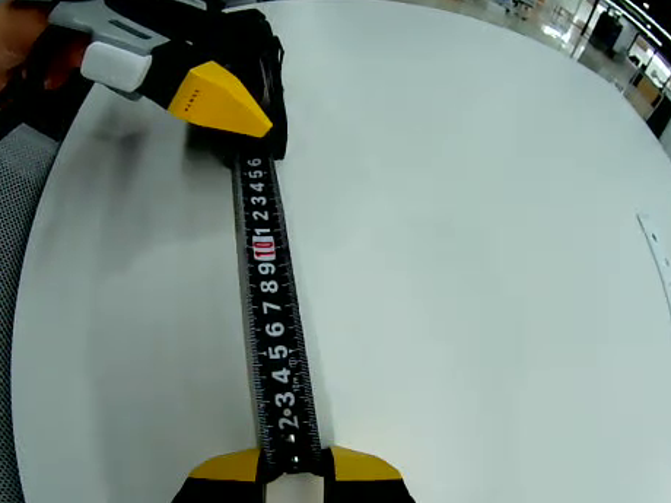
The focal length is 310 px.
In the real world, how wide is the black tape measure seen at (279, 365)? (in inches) 0.8 in.
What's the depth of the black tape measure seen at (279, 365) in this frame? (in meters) 0.117 m.
